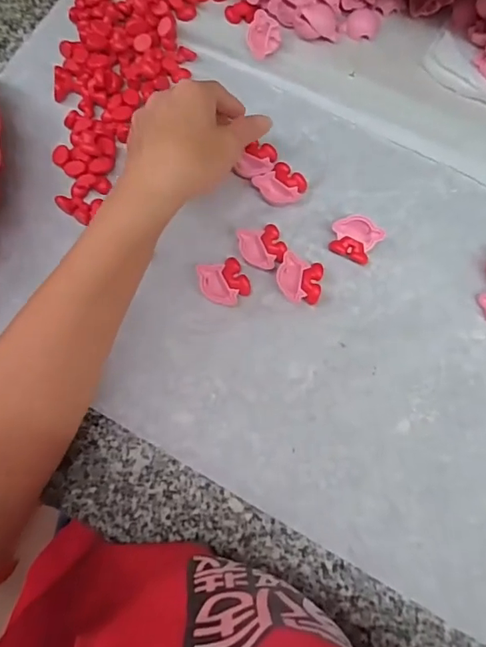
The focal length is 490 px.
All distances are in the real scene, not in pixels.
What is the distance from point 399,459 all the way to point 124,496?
0.190 meters

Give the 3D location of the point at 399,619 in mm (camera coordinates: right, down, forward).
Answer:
(101, 187, 330)

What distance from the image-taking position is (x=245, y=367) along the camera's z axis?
363 millimetres

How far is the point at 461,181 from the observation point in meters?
0.375

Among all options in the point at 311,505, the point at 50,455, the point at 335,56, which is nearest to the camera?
the point at 50,455

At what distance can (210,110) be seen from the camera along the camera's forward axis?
1.008ft

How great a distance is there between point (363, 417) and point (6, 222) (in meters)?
0.310

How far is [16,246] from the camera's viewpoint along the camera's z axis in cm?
38.4

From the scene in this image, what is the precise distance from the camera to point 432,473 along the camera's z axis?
1.120 feet

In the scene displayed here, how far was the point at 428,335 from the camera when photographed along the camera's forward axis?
358 millimetres

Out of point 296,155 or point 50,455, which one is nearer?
point 50,455

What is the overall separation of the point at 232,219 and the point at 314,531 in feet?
0.754

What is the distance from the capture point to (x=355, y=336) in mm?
360

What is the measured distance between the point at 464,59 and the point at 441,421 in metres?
0.291

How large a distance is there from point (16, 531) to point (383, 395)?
244 millimetres

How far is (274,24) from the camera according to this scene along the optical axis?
381mm

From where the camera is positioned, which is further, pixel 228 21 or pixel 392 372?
pixel 228 21

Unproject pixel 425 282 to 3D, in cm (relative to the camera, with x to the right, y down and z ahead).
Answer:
(14.1, -3.2, 36.6)

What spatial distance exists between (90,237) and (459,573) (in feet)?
1.038

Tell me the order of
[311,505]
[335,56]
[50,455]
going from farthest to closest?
[335,56], [311,505], [50,455]

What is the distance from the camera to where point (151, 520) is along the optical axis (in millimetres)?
349

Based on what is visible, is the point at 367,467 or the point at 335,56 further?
the point at 335,56

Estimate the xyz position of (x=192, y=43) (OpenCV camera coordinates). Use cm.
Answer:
(-4.5, -24.8, 40.6)
